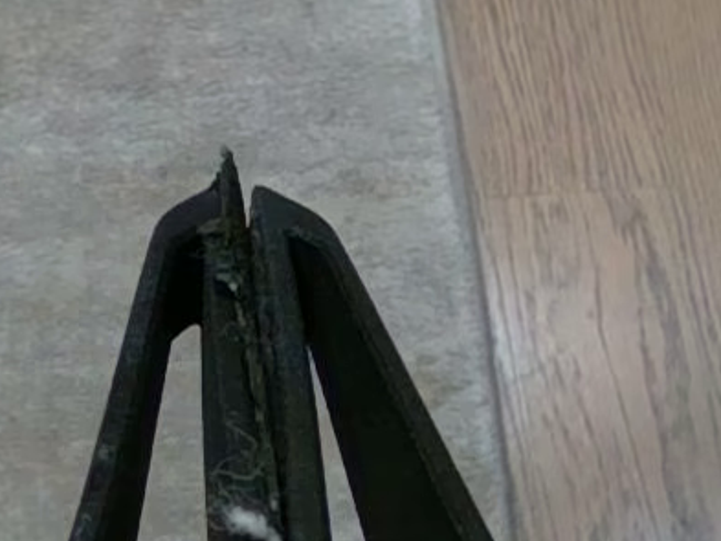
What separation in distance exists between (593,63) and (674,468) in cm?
27.9

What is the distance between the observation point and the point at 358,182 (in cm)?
78.9

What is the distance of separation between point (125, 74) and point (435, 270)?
245mm

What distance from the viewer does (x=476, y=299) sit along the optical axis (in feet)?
2.523

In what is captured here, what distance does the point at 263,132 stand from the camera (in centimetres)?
78.8

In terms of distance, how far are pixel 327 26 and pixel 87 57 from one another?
166mm

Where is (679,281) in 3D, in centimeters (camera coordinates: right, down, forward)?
(19.4, 0.8, 80.1)

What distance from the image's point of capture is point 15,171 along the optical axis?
760 millimetres

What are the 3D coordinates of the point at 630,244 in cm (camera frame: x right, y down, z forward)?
(16.6, -1.5, 80.6)

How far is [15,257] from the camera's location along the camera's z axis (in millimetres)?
739

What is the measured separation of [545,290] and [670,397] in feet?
0.320

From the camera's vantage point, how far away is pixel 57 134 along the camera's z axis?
0.774 meters

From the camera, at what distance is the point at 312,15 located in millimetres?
831

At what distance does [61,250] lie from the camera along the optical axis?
0.744 metres

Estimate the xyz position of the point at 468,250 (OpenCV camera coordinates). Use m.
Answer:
(0.063, -0.012, 0.782)

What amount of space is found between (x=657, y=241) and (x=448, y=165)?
0.461 ft

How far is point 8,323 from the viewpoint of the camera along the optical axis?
28.44 inches
